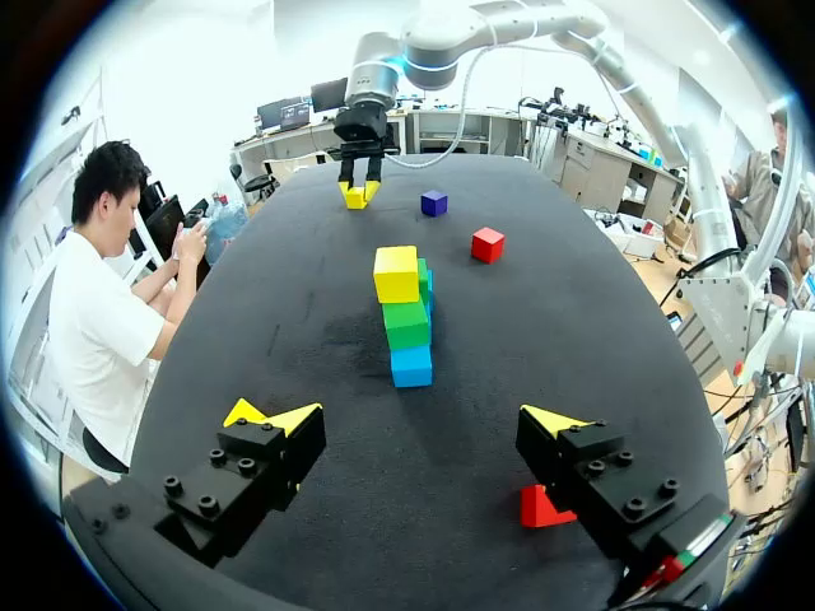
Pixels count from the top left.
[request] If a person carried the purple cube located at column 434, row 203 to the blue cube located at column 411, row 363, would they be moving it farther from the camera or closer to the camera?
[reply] closer
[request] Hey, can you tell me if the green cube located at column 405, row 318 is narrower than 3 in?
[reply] yes
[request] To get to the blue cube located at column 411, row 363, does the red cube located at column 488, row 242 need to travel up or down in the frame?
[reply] down
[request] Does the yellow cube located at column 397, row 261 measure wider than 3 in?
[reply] no
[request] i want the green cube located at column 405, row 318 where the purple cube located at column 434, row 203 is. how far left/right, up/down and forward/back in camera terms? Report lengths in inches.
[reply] right: 1.3 in, up: 6.8 in, forward: 7.8 in
